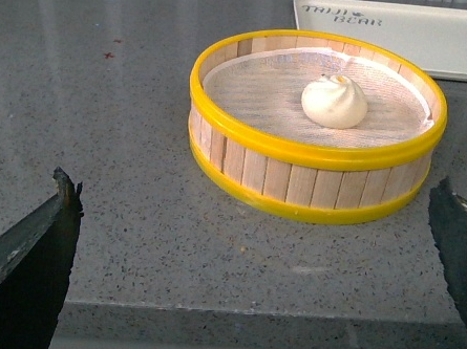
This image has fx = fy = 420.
### How far away along the pointing direction is the yellow-rimmed wooden steamer basket at 315,183 from the gripper fingertips? I need it in inches. A rough figure will do.
6

### To grab the yellow-rimmed wooden steamer basket at 315,183, do I steer left or right?
right

